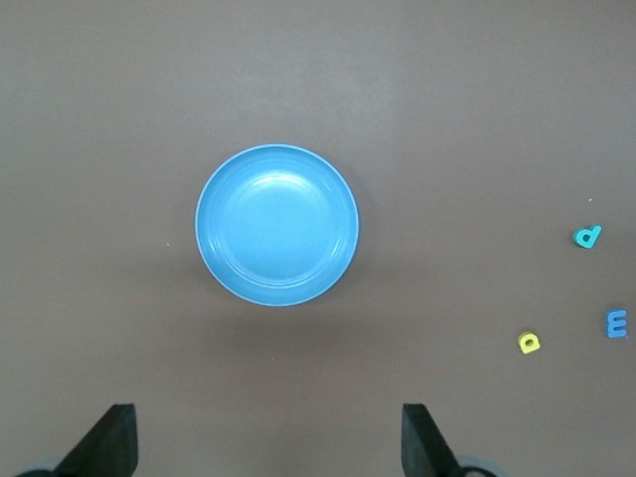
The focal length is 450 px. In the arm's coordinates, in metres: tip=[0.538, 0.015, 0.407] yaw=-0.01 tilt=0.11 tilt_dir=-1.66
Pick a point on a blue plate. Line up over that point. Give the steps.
Blue plate: pixel (276, 221)
Going straight down, the gripper lands at: (293, 229)
Error right in the image ≈ -0.022 m
Error up in the image ≈ 0.010 m
Image right, in the arm's axes = (cos(yaw), sin(yaw)) = (cos(-0.01), sin(-0.01)) = (1.000, -0.010)
Image up, in the arm's axes = (-sin(yaw), cos(yaw)) = (0.010, 1.000)
Move = error right · image right + error up · image up = -0.022 · (1.000, -0.010) + 0.010 · (0.010, 1.000) = (-0.022, 0.010) m
Target = tip + move = (0.538, 0.015) + (-0.022, 0.010) = (0.516, 0.025) m
Length of the move = √((-0.022)² + 0.010²) = 0.024 m
Lined up to begin with (within 0.02 m)? 0.024 ≥ 0.02, so no
